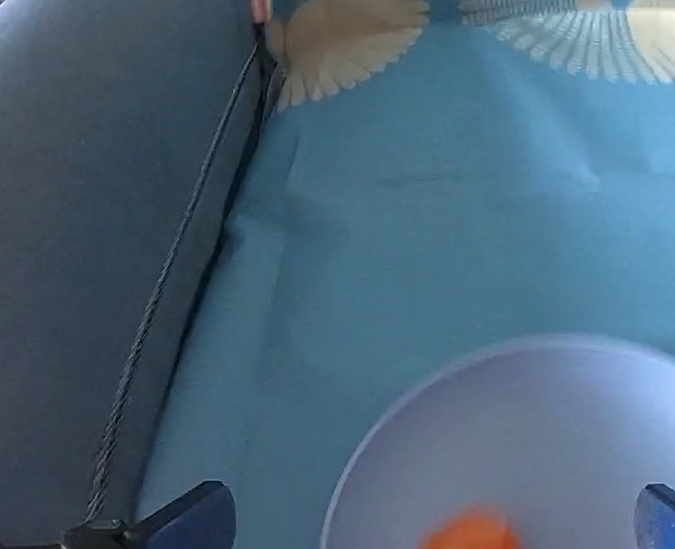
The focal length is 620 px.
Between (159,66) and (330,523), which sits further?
(159,66)

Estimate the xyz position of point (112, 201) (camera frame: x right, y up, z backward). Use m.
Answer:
(-0.112, 0.038, -0.291)

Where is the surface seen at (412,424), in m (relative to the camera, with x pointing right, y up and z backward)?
(0.030, -0.062, -0.249)

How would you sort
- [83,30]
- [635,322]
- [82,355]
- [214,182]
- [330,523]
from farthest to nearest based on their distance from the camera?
[214,182] → [83,30] → [635,322] → [82,355] → [330,523]

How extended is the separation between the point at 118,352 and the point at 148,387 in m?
0.028

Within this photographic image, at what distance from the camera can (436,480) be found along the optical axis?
0.239 metres

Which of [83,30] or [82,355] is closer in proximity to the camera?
[82,355]

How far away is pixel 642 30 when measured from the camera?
1.450ft

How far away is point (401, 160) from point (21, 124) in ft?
0.771

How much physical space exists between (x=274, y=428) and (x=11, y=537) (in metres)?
0.136

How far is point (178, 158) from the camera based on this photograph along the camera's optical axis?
351 millimetres

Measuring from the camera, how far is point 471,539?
0.203 m

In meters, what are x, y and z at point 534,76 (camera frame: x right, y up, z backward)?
(0.141, 0.151, -0.426)

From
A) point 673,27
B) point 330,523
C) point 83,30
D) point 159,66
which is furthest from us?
point 673,27

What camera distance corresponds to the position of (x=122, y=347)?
0.917 feet

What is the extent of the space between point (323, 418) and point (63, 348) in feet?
0.407

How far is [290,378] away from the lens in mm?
303

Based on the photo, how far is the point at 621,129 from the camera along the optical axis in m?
0.377

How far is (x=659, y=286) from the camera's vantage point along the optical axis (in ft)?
0.968

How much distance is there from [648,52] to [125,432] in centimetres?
45.9

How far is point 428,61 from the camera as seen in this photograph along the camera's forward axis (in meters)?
0.464

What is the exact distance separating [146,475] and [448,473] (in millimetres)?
141
